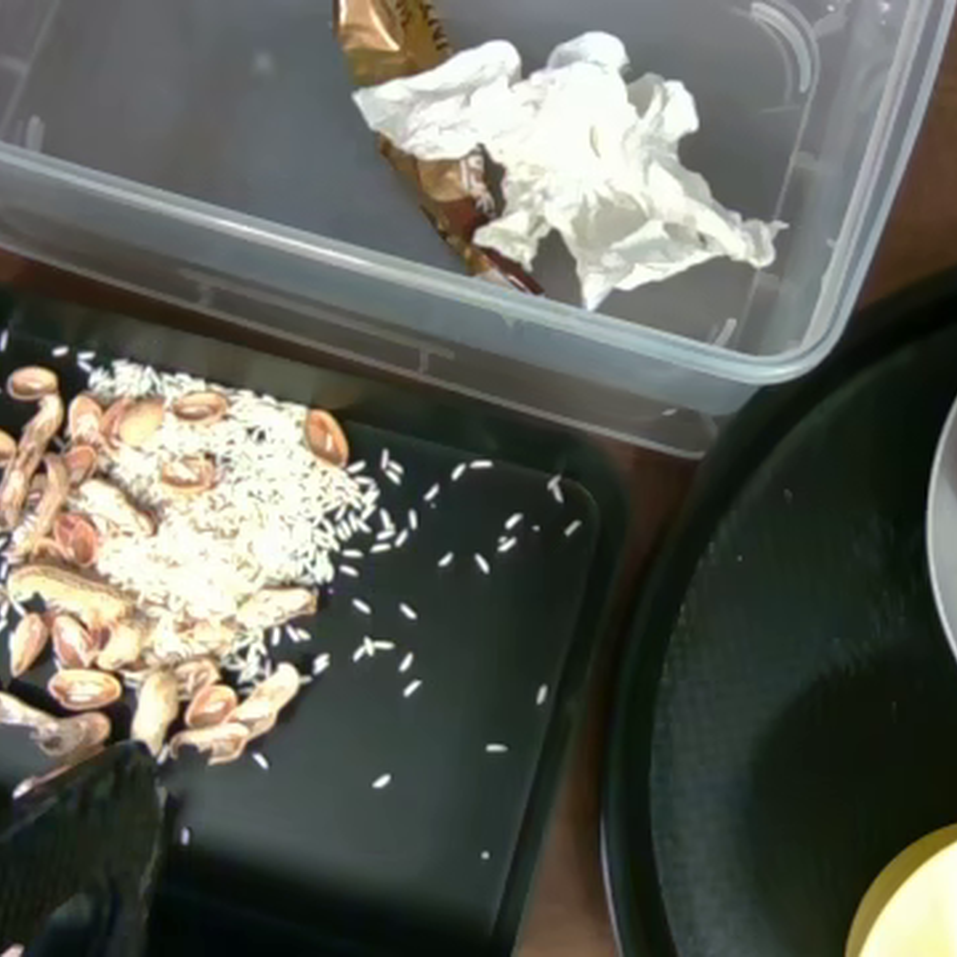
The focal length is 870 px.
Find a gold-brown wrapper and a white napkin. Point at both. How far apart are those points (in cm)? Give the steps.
Gold-brown wrapper: at (447, 190), depth ≈ 28.6 cm
White napkin: at (578, 131), depth ≈ 26.9 cm
Offset across the image ≈ 4.5 cm
Depth offset = 28.6 − 26.9 = 1.7 cm
Total distance = √(offset across the image² + depth offset²) = √(4.5² + 1.7²) = 4.8 cm
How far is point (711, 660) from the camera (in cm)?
28.8
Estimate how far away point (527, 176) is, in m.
0.275
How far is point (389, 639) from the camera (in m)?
0.294
